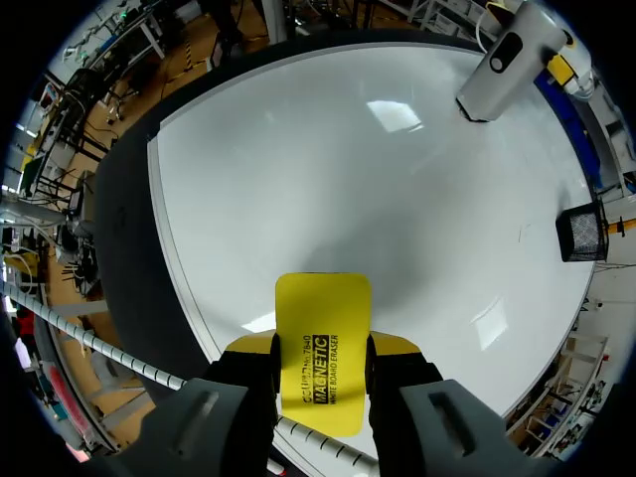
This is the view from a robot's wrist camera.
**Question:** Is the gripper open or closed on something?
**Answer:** The gripper is closed on a yellow whiteboard eraser.

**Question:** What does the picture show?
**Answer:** A wide-angle view of a gripper holding a yellow magnetic whiteboard eraser over a glossy white surface, with a silver cylindrical object and a black mesh holder near its edge and a cluttered room around it.

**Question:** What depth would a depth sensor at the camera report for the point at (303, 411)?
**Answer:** 0.086 m

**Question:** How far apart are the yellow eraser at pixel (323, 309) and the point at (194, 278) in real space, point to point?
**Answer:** 0.127 m

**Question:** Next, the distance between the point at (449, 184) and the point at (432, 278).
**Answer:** 0.090 m

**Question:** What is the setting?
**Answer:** It looks like a cluttered lab or workshop with a wood-coloured floor.

